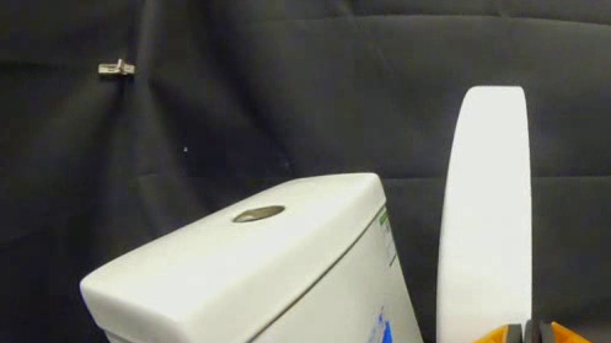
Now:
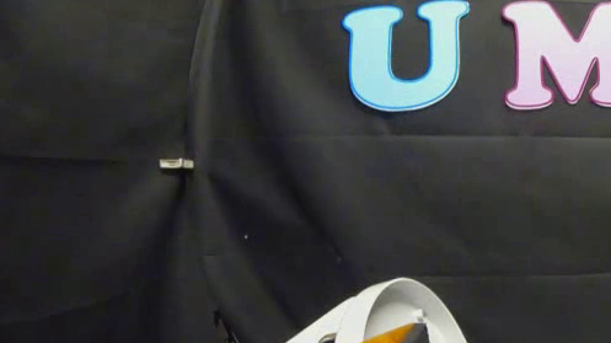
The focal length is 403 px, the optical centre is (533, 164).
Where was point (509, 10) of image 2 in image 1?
out of view
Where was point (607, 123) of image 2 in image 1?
[594, 9]
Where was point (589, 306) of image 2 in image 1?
[571, 216]
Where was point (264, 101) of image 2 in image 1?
out of view
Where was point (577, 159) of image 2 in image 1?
[560, 45]
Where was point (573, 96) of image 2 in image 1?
out of view
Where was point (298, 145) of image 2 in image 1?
[248, 34]
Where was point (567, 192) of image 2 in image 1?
[548, 80]
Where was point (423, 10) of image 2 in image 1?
out of view
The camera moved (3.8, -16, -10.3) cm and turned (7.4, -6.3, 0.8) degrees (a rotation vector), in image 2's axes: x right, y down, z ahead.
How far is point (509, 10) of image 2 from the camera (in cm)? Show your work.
In image 1: out of view, so can't triangulate
Estimated depth ≈ 91.2 cm
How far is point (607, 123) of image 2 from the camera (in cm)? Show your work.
In image 1: (594, 9)
Lens distortion: too large to triangulate
Estimated depth ≈ 91.0 cm
